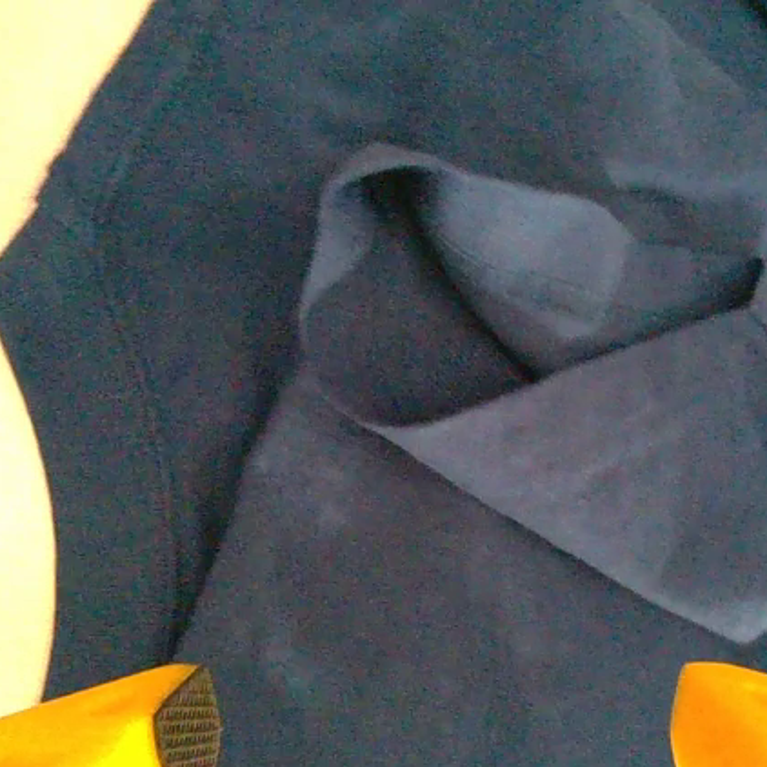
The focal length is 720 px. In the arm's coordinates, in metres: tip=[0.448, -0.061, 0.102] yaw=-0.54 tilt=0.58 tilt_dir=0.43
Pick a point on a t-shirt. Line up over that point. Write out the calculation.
T-shirt: at (497, 362)
Going straight down, the gripper lands at: (326, 593)
Error right in the image ≈ 0.044 m
Error up in the image ≈ 0.055 m
Image right, in the arm's axes = (cos(yaw), sin(yaw)) = (cos(-0.54), sin(-0.54)) = (0.858, -0.514)
Image up, in the arm's axes = (-sin(yaw), cos(yaw)) = (0.514, 0.858)
Move = error right × image right + error up × image up = 0.044 × (0.858, -0.514) + 0.055 × (0.514, 0.858) = (0.066, 0.025) m
Goal = tip + move = (0.448, -0.061) + (0.066, 0.025) = (0.514, -0.036) m
Length of the move = √(0.066² + 0.025²) = 0.071 m
Lined up already (within 0.02 m)? 0.071 ≥ 0.02, so no
